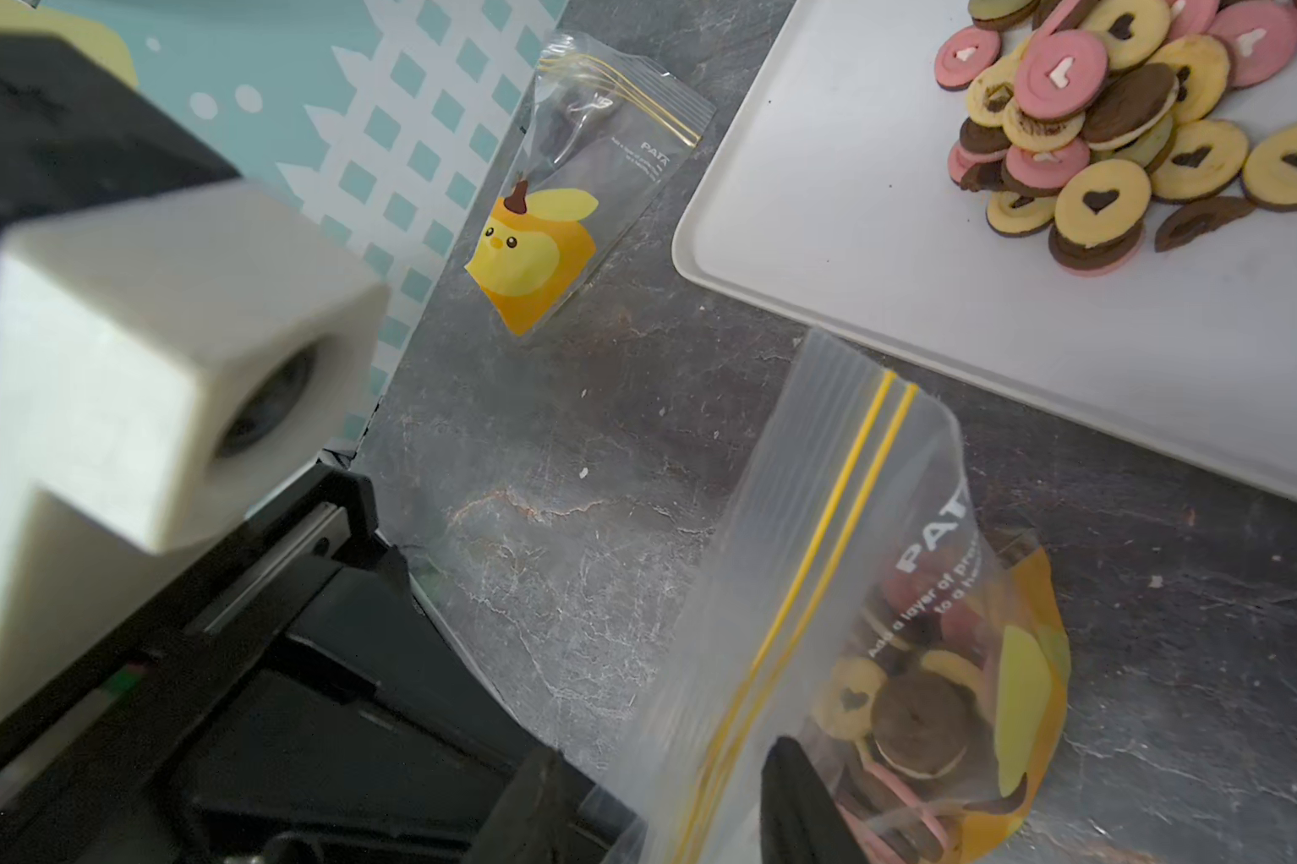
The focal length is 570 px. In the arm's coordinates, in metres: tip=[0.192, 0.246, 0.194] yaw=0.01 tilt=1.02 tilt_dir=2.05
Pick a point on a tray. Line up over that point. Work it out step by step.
Tray: at (1274, 352)
Where the gripper would land: (926, 758)
Offset right in the image ≈ 0.138 m
Offset up in the image ≈ 0.126 m
Image right, in the arm's axes = (cos(yaw), sin(yaw)) = (cos(0.01), sin(0.01)) = (1.000, 0.010)
Image up, in the arm's axes = (-sin(yaw), cos(yaw)) = (-0.010, 1.000)
Move = offset right × image right + offset up × image up = 0.138 × (1.000, 0.010) + 0.126 × (-0.010, 1.000) = (0.137, 0.127) m
Goal = tip + move = (0.192, 0.246) + (0.137, 0.127) = (0.329, 0.373) m
Length of the move = √(0.137² + 0.127²) = 0.187 m
Already lined up (within 0.02 m)? 0.187 ≥ 0.02, so no
